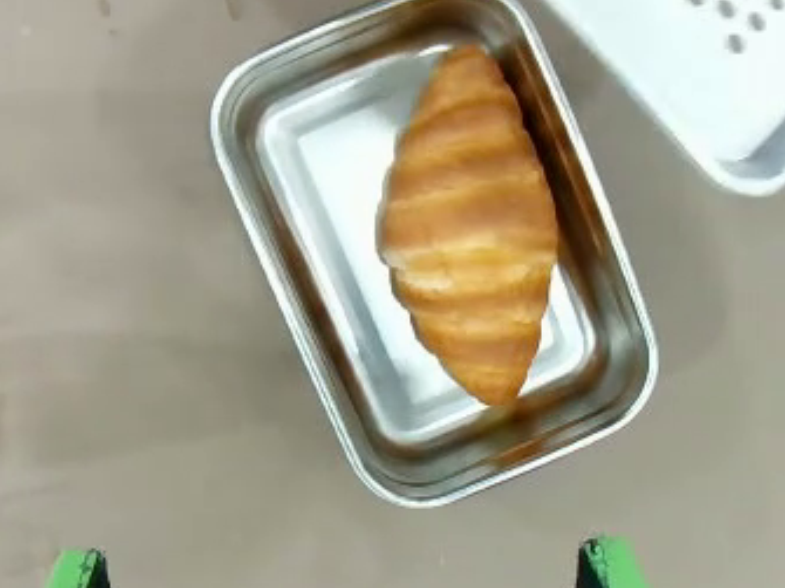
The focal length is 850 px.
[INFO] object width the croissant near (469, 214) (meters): 0.069
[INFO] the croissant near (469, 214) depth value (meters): 0.318
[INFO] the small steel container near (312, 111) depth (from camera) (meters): 0.355
